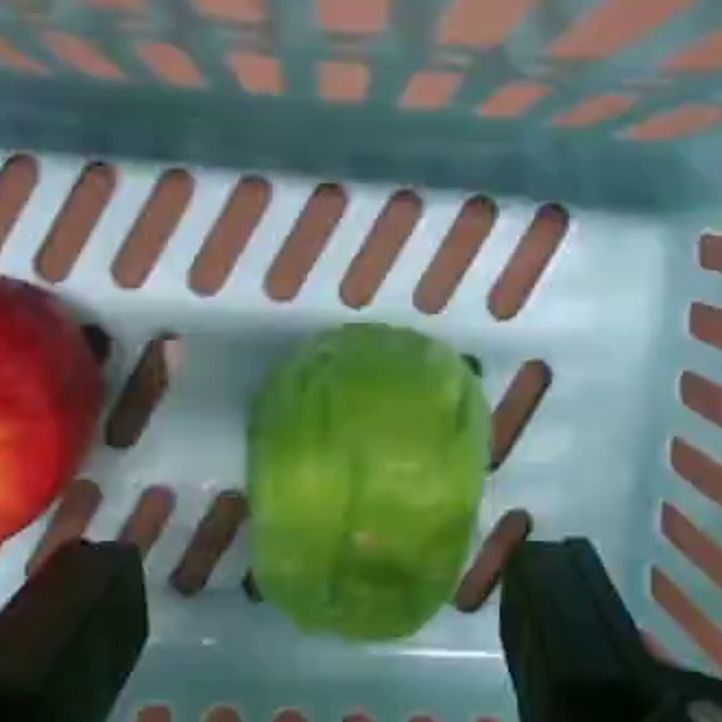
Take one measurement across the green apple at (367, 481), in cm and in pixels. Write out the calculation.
Real size ≈ 7.6 cm
Endpoints: (361, 640), (373, 324)
Apparent size = √((373 - 361)² + (640 - 324)²) = 316 px
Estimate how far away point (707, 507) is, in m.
0.218
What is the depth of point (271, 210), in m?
0.241
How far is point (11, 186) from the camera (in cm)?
23.6
